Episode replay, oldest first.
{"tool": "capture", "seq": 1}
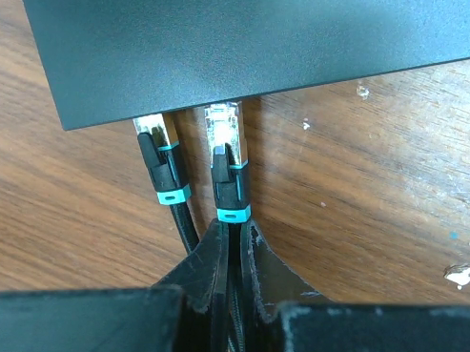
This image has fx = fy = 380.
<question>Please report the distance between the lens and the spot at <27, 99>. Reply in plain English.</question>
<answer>The spot at <27, 99> has a depth from the camera of 16.1 centimeters.</answer>
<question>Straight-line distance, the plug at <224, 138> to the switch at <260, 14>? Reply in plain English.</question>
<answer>distance from the plug at <224, 138> to the switch at <260, 14> is roughly 4.2 centimeters</answer>
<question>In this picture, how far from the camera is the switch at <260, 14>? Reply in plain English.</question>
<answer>The z-distance from the camera to the switch at <260, 14> is 10.0 centimeters.</answer>
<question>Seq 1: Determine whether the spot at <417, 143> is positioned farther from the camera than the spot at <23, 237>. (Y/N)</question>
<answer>N.</answer>
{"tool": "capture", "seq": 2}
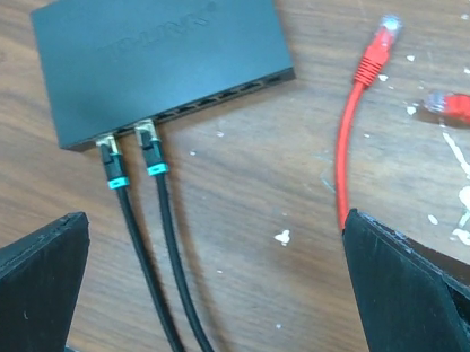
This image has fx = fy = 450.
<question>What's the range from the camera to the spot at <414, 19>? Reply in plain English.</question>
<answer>The distance between the lens and the spot at <414, 19> is 26.8 centimeters.</answer>
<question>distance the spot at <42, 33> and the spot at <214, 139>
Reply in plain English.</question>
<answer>Measured in 3D, the distance from the spot at <42, 33> to the spot at <214, 139> is 13.7 centimeters.</answer>
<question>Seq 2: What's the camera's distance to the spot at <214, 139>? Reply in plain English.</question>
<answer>The camera is separated from the spot at <214, 139> by 29.0 centimeters.</answer>
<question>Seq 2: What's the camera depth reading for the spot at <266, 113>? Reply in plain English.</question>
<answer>The spot at <266, 113> appears at a camera distance of 28.4 centimeters.</answer>
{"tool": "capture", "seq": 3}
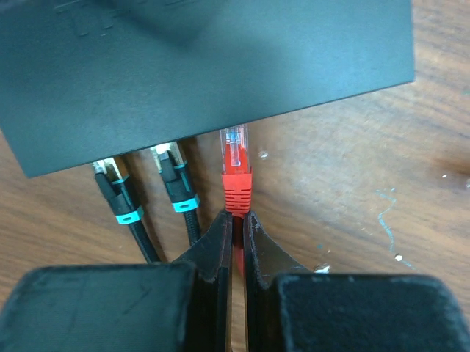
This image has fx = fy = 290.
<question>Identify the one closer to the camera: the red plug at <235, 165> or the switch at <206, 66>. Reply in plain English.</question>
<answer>Between the switch at <206, 66> and the red plug at <235, 165>, the nearer to the camera turns out to be the switch.</answer>
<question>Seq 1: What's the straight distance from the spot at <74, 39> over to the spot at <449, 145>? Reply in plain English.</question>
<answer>The spot at <74, 39> and the spot at <449, 145> sit about 12.4 centimeters from each other.</answer>
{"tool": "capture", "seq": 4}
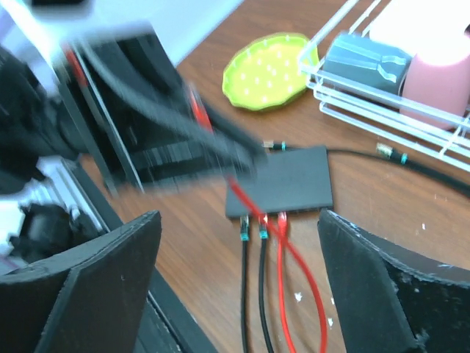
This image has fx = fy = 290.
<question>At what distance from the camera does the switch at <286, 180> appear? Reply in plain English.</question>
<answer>Along the camera's viewing axis, the switch at <286, 180> is 42.9 centimeters out.</answer>
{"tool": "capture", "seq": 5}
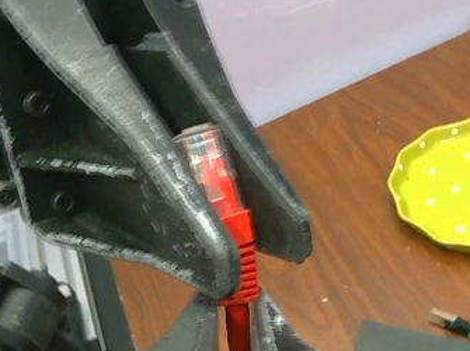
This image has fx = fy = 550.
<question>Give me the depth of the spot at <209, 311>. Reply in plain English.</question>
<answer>The estimated depth of the spot at <209, 311> from the camera is 12.3 centimeters.</answer>
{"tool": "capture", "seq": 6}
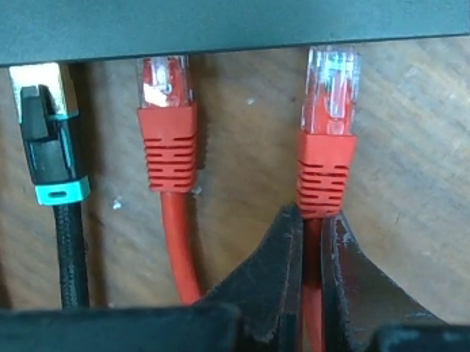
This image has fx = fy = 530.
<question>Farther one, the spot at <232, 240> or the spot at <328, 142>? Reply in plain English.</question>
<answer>For the spot at <232, 240> versus the spot at <328, 142>, the deeper object is the spot at <232, 240>.</answer>
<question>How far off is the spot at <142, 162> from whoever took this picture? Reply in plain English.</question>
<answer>The spot at <142, 162> appears at a camera distance of 15.0 centimeters.</answer>
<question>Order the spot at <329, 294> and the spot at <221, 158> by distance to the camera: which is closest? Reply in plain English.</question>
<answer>When the spot at <329, 294> and the spot at <221, 158> are compared by distance to the camera, the closer is the spot at <329, 294>.</answer>
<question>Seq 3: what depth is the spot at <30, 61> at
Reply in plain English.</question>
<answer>Relative to the camera, the spot at <30, 61> sits at a depth of 10.3 centimeters.</answer>
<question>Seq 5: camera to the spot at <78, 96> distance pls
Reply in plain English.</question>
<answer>The spot at <78, 96> sits 13.0 centimeters from the camera.</answer>
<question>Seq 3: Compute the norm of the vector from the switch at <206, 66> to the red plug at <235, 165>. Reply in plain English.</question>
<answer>The distance from the switch at <206, 66> to the red plug at <235, 165> is 4.4 centimeters.</answer>
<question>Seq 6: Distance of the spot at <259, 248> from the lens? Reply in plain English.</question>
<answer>The range from the camera to the spot at <259, 248> is 11.2 centimeters.</answer>
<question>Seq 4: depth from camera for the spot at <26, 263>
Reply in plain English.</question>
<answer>The distance between the lens and the spot at <26, 263> is 40.7 centimeters.</answer>
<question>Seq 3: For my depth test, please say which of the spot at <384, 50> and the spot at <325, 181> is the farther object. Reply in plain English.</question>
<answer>For the spot at <384, 50> versus the spot at <325, 181>, the deeper object is the spot at <325, 181>.</answer>
